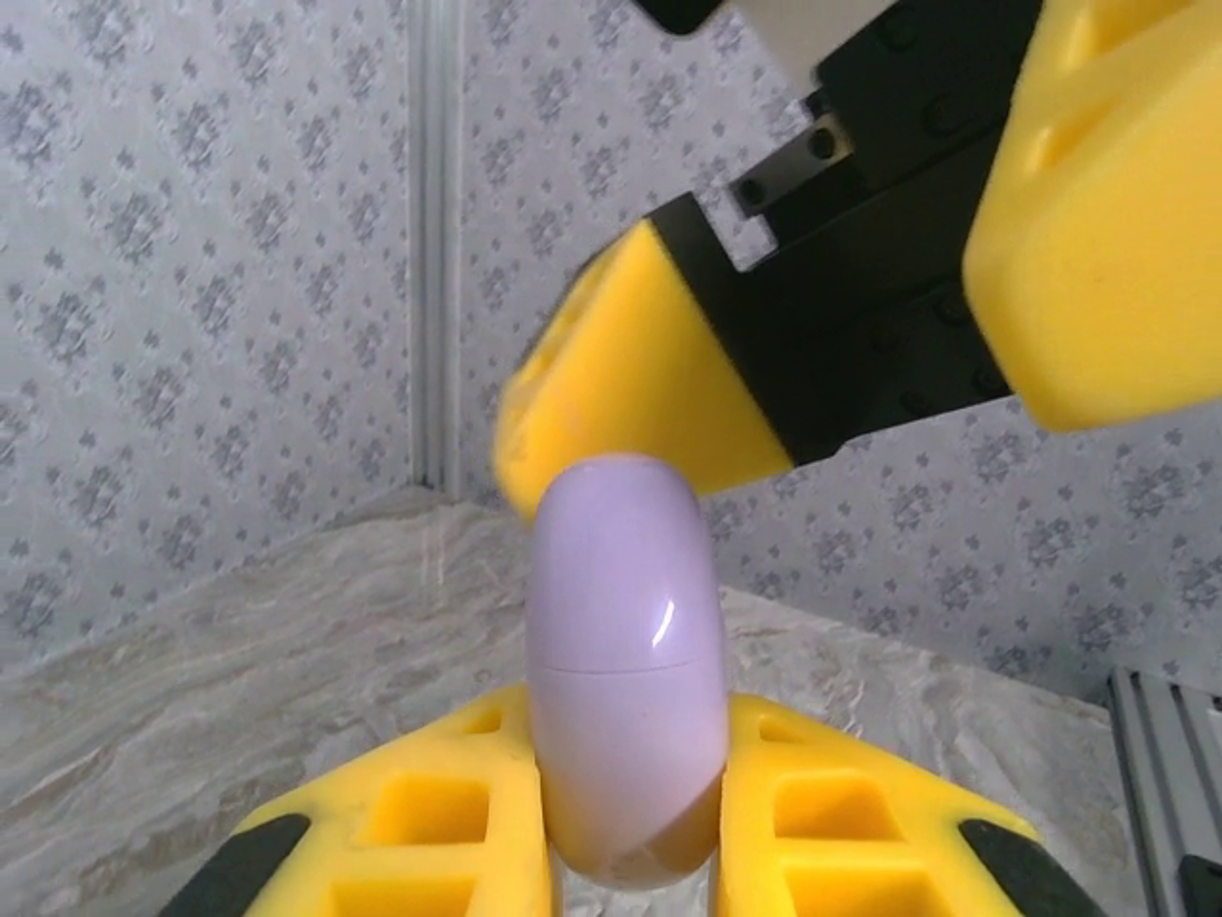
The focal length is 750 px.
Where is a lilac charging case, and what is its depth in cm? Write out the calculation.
Position in the image: (627, 669)
Edges: (527, 671), (726, 671)
Apparent span = 726 - 527 = 199 px
True span ≈ 1.9 cm
Distance from the camera = focal length * true span / apparent span = 750 * 1.9 / 199 = 7.2 cm
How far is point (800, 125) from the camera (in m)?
0.636
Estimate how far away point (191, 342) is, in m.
0.607
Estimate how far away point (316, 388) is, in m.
0.737
